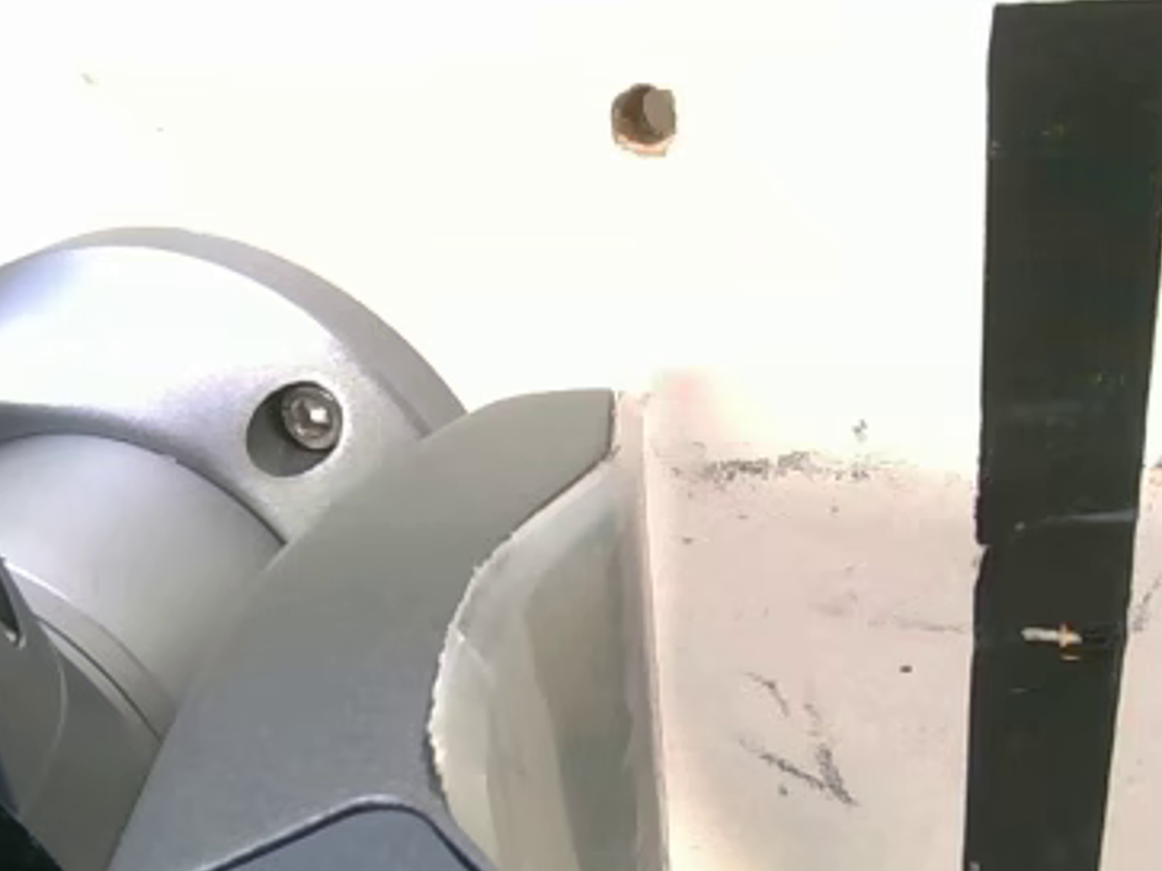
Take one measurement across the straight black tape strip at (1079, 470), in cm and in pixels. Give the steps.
Physical size ≈ 2.0 cm
Opposite edges: (982, 462), (1142, 476)
Size in pixels = √((1142 − 982)² + (476 − 462)²) = 161 px
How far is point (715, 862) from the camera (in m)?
0.208
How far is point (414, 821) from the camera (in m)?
0.073
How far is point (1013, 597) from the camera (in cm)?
17.1
